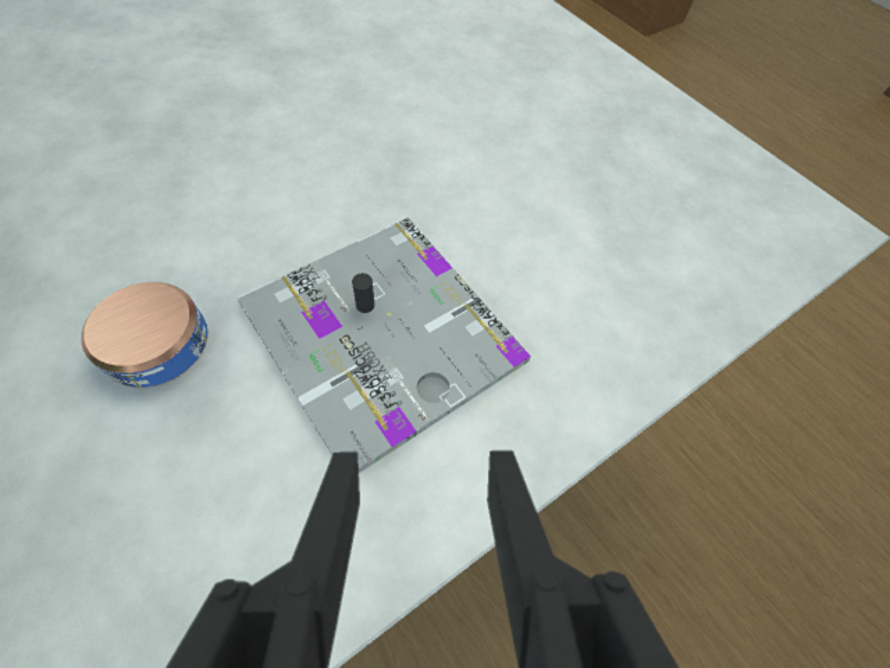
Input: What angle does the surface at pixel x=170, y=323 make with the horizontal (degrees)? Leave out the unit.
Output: 0
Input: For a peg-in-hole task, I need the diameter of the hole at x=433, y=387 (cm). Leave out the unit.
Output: 2.7
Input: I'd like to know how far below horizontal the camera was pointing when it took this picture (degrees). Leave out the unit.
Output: 59
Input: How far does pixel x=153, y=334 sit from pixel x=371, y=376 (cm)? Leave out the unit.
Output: 17.2
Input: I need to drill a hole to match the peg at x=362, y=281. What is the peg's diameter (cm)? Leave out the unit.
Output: 1.7
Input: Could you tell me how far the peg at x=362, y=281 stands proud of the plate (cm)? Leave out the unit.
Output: 3.5
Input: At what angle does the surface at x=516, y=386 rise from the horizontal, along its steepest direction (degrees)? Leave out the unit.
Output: 0
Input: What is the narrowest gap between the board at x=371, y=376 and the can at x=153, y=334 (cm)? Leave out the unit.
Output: 3.1
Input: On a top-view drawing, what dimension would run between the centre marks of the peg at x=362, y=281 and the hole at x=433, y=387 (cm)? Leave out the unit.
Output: 10.0
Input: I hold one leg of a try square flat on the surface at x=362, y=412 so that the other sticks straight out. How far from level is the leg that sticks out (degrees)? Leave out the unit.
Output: 90
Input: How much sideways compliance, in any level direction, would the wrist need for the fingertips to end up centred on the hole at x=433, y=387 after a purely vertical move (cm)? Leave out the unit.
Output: 12.7
